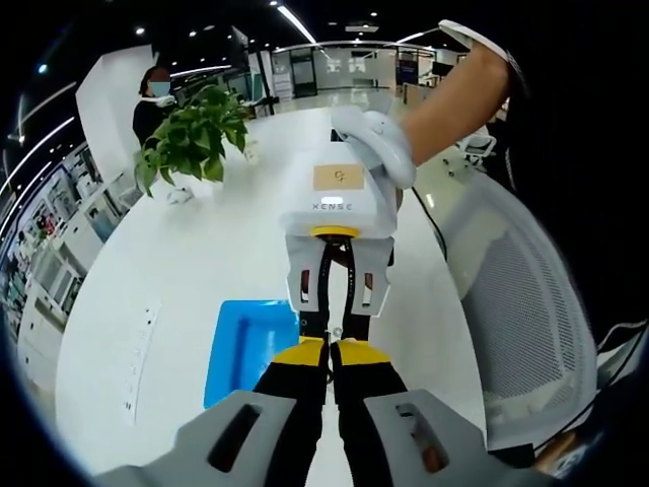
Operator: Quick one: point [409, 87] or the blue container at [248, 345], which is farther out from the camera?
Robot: Point [409, 87], it's more distant.
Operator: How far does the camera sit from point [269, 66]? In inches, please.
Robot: About 160.4 in from the camera.
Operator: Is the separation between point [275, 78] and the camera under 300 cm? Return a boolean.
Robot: false
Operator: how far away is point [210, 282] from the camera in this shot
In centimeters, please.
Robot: Approximately 37.1 cm.
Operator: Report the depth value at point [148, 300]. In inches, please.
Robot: 13.5 in, roughly.
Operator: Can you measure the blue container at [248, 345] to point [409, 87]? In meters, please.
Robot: Looks like 5.788 m.
